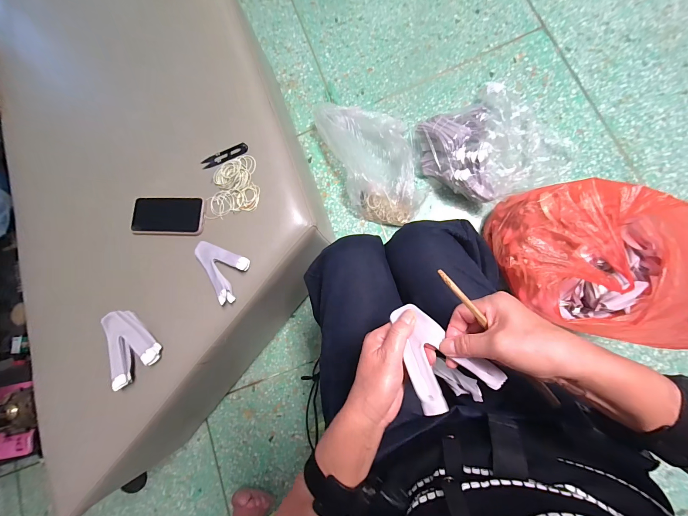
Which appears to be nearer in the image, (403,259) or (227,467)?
(403,259)

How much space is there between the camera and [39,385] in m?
0.590

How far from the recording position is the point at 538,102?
906 millimetres

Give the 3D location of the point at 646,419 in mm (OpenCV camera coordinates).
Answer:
(231, 123, 224)

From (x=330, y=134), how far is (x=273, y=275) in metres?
0.517

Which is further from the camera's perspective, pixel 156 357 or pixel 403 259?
pixel 156 357

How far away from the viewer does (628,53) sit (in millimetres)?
902

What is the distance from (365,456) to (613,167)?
105.8 cm

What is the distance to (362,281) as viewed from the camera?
1.414 ft

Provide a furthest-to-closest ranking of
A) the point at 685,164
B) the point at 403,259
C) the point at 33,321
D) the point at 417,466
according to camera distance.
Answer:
1. the point at 685,164
2. the point at 33,321
3. the point at 403,259
4. the point at 417,466

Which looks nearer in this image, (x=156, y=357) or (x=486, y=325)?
(x=486, y=325)

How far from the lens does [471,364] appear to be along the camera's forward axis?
0.968ft

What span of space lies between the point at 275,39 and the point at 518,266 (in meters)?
1.144

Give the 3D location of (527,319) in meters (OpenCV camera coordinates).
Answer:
(0.161, 0.054, 0.258)

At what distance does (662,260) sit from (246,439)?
1.139 meters

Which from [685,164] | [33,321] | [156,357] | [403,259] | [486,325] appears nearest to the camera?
[486,325]

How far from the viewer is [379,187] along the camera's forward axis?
85.4 cm

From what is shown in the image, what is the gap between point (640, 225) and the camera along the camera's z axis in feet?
2.268

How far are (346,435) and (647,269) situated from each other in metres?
0.803

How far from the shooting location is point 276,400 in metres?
0.862

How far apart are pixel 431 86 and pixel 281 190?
0.704 m

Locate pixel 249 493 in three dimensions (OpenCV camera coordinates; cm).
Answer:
(-22.1, 55.1, 68.4)

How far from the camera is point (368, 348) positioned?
1.045ft
